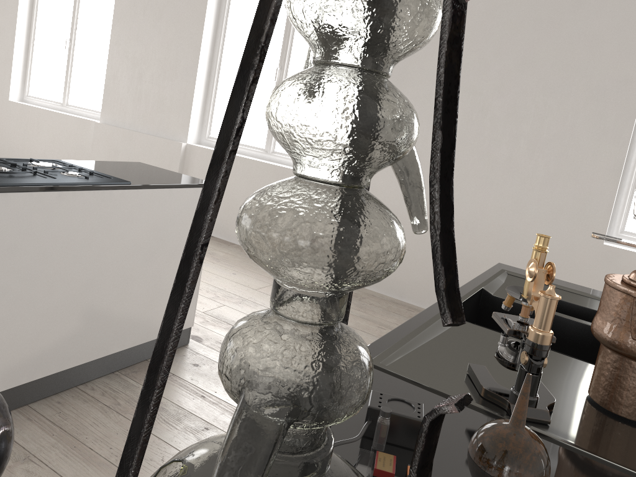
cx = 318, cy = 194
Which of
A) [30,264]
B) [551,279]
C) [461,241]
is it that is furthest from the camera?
[461,241]

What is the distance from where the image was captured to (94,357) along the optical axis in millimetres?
2401

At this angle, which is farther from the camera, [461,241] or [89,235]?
[461,241]

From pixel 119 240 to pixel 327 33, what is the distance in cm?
227

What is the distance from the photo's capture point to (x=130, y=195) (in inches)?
93.5

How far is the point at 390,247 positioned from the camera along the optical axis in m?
0.31

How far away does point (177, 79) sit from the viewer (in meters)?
5.58

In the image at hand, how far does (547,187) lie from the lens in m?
3.86

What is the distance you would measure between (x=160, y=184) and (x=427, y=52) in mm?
2577

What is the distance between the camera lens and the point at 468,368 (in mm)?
1049

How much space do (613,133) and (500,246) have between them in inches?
42.5

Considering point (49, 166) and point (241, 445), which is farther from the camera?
point (49, 166)

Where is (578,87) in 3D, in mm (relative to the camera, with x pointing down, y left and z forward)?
(-727, -1776, 3743)

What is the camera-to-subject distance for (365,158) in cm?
30

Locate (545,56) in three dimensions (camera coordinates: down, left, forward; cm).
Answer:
(-97, -159, 384)

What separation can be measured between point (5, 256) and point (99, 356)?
27.6 inches

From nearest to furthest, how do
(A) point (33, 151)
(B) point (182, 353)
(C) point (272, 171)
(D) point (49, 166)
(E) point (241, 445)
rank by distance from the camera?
(E) point (241, 445) → (D) point (49, 166) → (B) point (182, 353) → (C) point (272, 171) → (A) point (33, 151)

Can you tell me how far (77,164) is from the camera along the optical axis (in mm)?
2630

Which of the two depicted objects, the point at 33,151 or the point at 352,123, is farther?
the point at 33,151

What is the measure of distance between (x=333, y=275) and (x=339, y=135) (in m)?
0.08

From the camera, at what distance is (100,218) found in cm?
226

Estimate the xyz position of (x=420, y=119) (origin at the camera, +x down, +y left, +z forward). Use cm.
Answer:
(-59, -81, 431)

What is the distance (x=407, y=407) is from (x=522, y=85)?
358 cm
